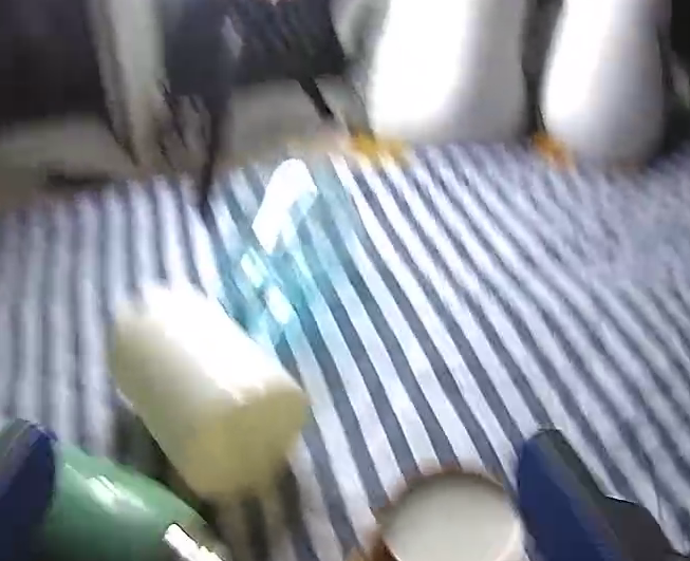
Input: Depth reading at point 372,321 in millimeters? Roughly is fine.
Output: The camera is 421 millimetres from point 372,321.
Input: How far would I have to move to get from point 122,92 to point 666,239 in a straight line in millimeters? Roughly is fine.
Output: I get 510 millimetres.
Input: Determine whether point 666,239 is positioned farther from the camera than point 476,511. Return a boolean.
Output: True
